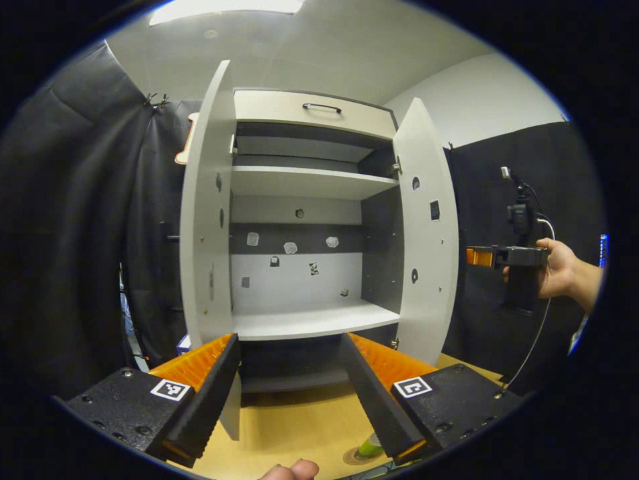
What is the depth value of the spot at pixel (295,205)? 745 mm
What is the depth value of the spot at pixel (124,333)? 457 mm
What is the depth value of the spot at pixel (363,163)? 774 mm
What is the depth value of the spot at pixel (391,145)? 583 mm
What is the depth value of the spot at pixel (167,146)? 636 mm
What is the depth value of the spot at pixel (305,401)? 519 mm
